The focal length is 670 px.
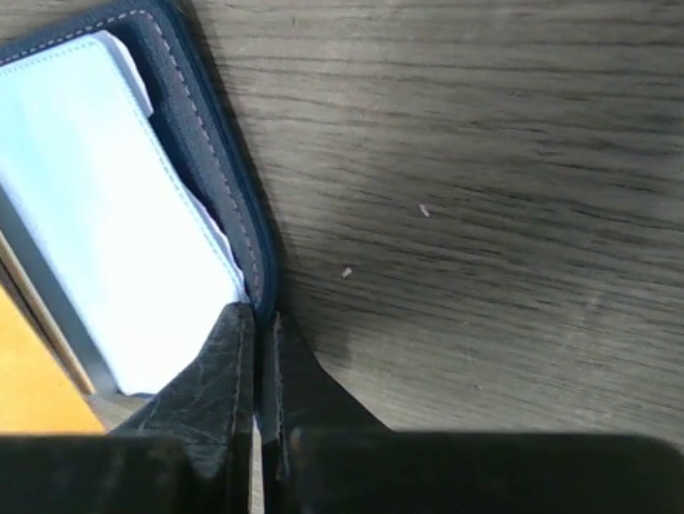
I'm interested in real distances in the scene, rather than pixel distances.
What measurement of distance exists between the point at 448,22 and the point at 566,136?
24 mm

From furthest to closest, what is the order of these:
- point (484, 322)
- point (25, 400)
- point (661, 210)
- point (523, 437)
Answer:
1. point (25, 400)
2. point (484, 322)
3. point (661, 210)
4. point (523, 437)

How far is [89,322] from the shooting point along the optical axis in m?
0.174

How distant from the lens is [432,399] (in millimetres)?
142

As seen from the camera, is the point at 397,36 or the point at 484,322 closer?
the point at 397,36

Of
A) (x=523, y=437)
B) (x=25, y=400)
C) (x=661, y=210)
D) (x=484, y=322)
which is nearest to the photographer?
(x=523, y=437)

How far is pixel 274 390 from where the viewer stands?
0.317ft

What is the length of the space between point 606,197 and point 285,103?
2.17 inches

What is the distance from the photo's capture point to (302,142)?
121 mm

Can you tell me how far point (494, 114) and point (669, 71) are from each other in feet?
0.077

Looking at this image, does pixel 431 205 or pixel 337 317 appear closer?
pixel 431 205

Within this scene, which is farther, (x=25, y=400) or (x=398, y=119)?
(x=25, y=400)

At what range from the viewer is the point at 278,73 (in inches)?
4.55

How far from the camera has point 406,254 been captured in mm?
125

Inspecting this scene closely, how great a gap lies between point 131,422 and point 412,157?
0.203 feet

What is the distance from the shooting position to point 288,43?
0.111 metres

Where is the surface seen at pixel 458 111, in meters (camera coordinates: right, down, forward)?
(0.018, -0.023, 0.105)

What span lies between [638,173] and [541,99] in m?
0.017

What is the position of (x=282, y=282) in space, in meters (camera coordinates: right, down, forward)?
(-0.013, 0.006, 0.144)

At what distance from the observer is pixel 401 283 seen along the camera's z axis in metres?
0.129

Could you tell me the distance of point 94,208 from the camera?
14.8 cm

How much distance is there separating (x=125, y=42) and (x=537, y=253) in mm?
84

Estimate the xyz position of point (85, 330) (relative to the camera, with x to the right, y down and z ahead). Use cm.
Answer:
(-7.1, 2.0, 17.7)
